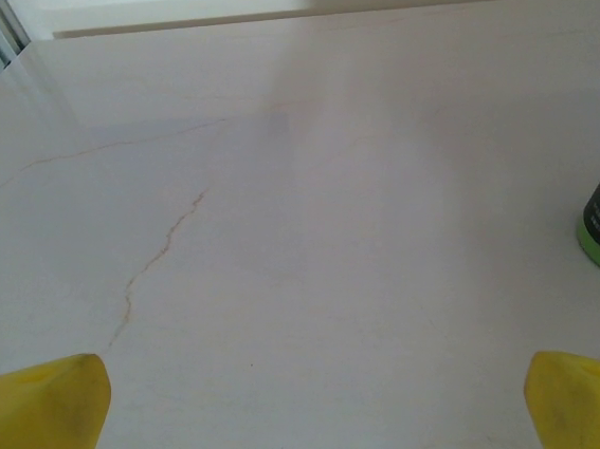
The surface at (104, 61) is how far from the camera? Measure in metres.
0.352 metres.
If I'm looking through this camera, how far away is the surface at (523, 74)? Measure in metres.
0.279 metres.
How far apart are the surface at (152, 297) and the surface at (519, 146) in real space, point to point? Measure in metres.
0.210 metres.
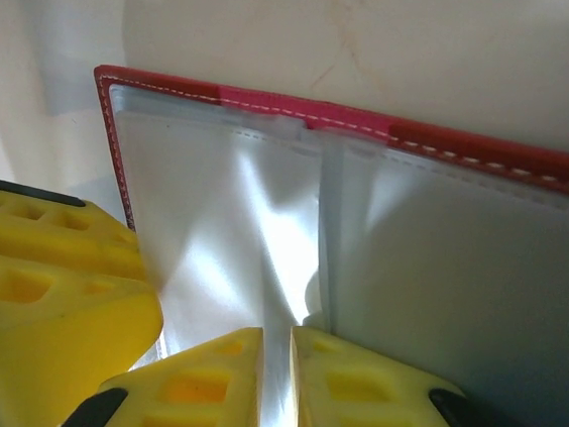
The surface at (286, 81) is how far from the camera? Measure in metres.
0.076 metres.
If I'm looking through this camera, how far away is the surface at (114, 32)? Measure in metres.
0.117 metres.
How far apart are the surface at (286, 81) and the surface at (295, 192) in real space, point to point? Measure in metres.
0.022 metres.
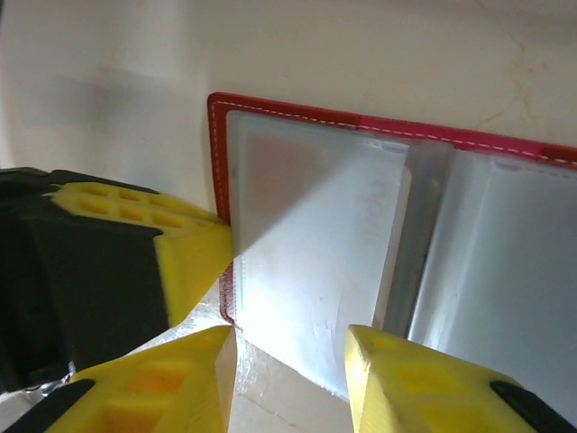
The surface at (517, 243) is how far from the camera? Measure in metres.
0.086 metres.
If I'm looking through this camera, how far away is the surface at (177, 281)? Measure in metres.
0.117 metres.
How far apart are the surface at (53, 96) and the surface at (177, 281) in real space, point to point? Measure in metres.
0.160 metres.
